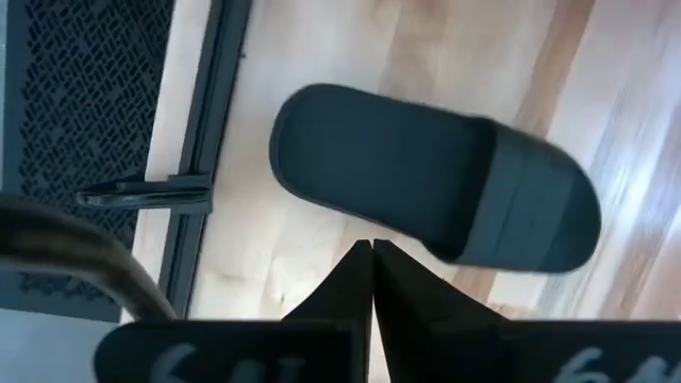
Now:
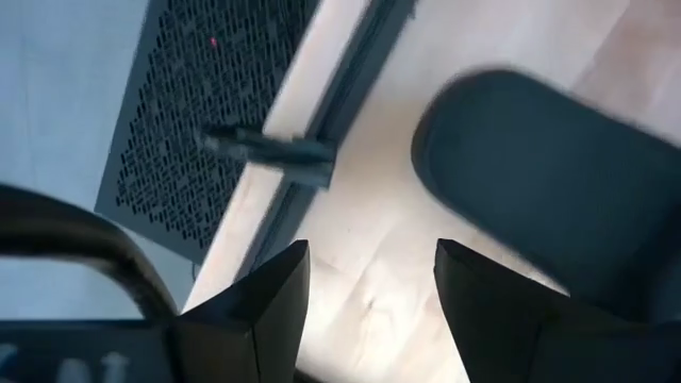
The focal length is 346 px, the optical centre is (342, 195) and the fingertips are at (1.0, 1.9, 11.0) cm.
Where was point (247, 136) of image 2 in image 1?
[127, 187]
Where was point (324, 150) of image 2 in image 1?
[200, 180]
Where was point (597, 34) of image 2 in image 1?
[383, 40]
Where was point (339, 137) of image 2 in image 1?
[212, 167]
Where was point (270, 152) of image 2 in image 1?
[153, 194]
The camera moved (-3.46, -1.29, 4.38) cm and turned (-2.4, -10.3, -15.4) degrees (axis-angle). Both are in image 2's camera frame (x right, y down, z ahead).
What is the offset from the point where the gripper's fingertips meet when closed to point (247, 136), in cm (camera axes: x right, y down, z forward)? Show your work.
In image 1: (127, 187)
Lens distortion: small, but the shift is too small to rely on once the turn is undone
Estimated depth ≈ 18.5 cm
Right of the camera = (x - centre x) · depth / focal length = (247 - 342) · 18.5 / 346 = -5.1 cm
Down from the camera = (y - centre y) · depth / focal length = (136 - 195) · 18.5 / 346 = -3.2 cm
From the fingertips = (right, down, depth) - fingertips = (-5.1, -3.2, 18.5) - (1.0, 1.9, 11.0) = (-6.1, -5.1, 7.5) cm
Between the fingers? no
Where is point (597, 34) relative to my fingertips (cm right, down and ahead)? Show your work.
In image 1: (383, 40)
Lens distortion: small
Corrected for the turn = (383, 40) rotated by (2.4, 10.3, 15.4) degrees = (494, 40)
Parallax in x = 494 - 597 = -103 px
Pixels from centre = 494 - 342 = 152 px
Depth = (focal length · move right - pixels from centre · move ahead) / parallax = (346 · (-3.46) - 152 · 4.38) / (-103) = (-1197.16 - 665.76) / (-103) = -1862.92 / (-103) = 18.1 cm
Right of the camera ≈ 13.5 cm
Down from the camera ≈ -8.6 cm
From the fingertips = (right, down, depth) - fingertips = (13.5, -8.6, 18.1) - (1.0, 1.9, 11.0) = (12.5, -10.5, 7.1) cm
Between the fingers? no
